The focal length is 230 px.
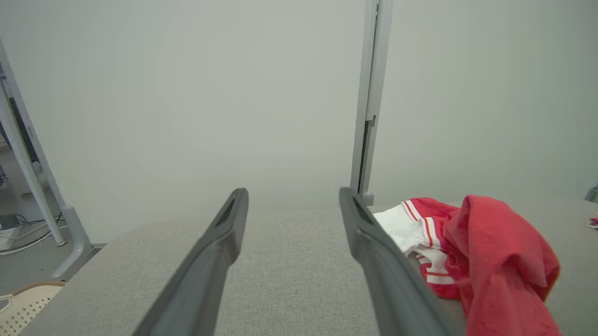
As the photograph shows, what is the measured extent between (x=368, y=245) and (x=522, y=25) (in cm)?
95.3

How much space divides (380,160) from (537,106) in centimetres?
54.6

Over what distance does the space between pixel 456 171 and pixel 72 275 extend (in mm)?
1367

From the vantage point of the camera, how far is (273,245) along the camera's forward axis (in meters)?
0.364

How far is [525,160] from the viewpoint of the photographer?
80.1cm

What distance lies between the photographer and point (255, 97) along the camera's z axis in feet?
2.174

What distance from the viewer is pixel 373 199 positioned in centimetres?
83.5

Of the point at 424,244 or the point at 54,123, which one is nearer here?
the point at 424,244

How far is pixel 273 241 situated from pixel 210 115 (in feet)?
1.539

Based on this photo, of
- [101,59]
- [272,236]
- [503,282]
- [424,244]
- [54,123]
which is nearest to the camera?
[503,282]

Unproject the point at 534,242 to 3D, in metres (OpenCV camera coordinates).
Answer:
(0.197, 0.053, 0.184)

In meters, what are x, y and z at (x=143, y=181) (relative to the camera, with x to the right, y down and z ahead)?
(-0.505, 0.007, 0.742)

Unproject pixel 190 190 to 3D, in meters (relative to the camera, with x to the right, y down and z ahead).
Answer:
(-0.362, 0.039, 0.768)

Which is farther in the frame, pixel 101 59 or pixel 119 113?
pixel 119 113

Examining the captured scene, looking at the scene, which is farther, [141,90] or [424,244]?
[141,90]

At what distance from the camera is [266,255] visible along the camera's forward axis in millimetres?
342

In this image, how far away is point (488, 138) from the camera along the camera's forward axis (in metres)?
0.760

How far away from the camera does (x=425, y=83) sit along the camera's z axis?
2.223ft

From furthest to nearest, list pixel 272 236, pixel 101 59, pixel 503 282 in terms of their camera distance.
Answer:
pixel 101 59 > pixel 272 236 > pixel 503 282

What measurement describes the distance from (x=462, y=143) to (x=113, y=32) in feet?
3.531

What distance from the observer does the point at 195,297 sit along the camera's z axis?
59mm

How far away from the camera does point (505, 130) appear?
29.55 inches

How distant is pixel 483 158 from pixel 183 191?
103.6 cm
